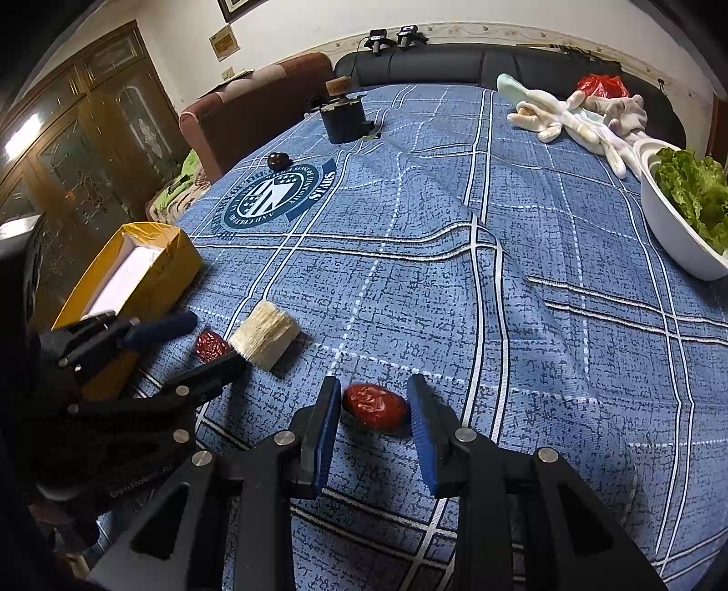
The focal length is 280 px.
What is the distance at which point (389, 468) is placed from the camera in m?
0.108

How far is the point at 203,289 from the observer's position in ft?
0.682

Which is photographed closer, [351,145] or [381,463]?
[381,463]

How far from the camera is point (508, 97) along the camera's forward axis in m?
0.273

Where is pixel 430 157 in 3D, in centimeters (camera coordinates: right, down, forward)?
(5.7, -15.0, 23.6)

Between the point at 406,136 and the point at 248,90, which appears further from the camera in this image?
the point at 248,90

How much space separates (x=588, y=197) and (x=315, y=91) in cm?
166.8

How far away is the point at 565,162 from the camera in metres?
0.207

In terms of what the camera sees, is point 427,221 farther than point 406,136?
No

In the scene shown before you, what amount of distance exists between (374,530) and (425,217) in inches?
7.16

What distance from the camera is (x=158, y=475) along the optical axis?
0.234 feet

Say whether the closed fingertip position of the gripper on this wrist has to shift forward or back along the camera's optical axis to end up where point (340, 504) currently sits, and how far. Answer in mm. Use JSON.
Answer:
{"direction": "back", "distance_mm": 28}

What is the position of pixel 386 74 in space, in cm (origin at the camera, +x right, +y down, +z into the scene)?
(7.6, -116.5, 99.3)

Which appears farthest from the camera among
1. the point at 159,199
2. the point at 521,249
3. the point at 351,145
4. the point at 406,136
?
the point at 159,199

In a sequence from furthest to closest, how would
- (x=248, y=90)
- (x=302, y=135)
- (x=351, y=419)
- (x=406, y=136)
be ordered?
(x=248, y=90)
(x=302, y=135)
(x=406, y=136)
(x=351, y=419)

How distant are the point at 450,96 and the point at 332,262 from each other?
0.420m

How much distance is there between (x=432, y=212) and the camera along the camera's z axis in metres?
0.171

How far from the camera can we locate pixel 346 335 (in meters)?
0.152

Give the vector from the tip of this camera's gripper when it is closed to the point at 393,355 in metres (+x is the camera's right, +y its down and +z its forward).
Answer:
(0.010, -0.016, 0.010)

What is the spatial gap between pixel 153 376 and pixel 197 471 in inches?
6.41

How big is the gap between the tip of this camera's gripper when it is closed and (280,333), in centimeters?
5.6

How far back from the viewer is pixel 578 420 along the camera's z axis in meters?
0.080

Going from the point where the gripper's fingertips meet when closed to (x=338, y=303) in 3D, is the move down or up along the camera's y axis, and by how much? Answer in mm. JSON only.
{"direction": "up", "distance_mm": 42}

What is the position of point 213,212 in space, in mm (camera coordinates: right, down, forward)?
(-193, -123, 288)

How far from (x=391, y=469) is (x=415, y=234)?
5.70 inches

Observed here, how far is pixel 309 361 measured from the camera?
0.482ft

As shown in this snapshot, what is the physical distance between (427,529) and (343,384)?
3.17 inches
